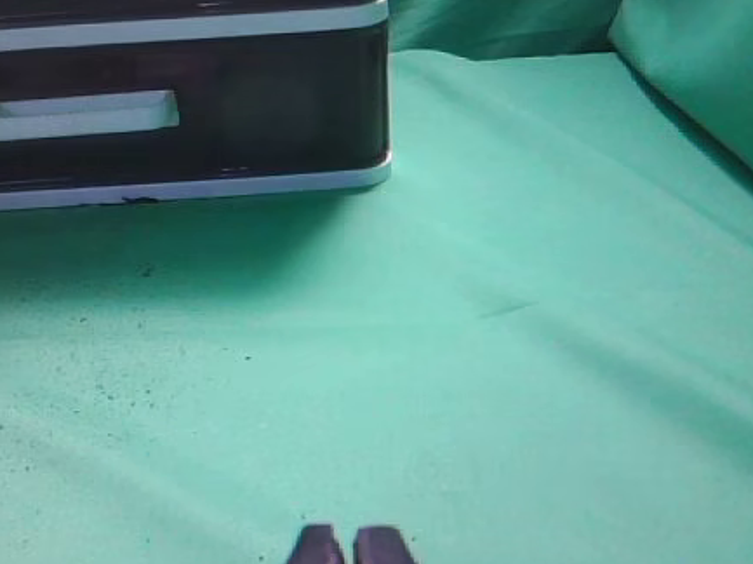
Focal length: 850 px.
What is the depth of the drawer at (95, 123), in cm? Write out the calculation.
Physical size: about 7.8 cm
Opposite edges: (90, 48), (100, 185)
Apparent size = sqrt((100 - 90)^2 + (185 - 48)^2) = 137 px
Depth = focal length * physical size / apparent size = 850 * 7.8 / 137 = 48.4 cm
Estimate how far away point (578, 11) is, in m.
0.649
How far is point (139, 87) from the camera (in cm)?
46.4
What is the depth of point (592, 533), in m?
0.281
